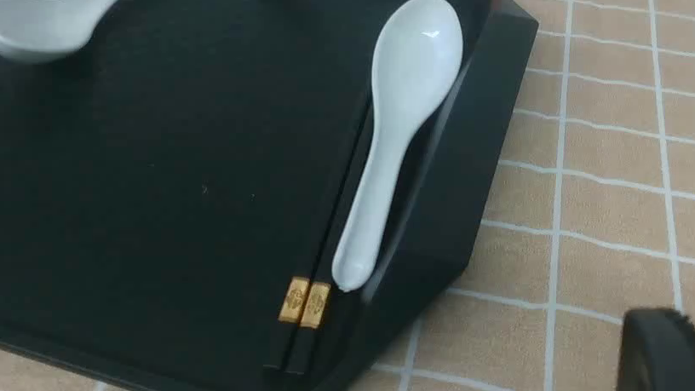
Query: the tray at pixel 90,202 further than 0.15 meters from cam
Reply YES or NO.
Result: YES.
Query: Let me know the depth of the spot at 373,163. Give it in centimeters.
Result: Roughly 31.0 centimeters.
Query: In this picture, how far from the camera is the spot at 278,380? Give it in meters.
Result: Close to 0.262 meters.
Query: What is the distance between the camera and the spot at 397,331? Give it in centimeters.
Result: Close to 26.1 centimeters.
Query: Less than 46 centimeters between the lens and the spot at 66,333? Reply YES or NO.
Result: YES.
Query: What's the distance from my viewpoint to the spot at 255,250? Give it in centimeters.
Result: I'd estimate 30.0 centimeters.
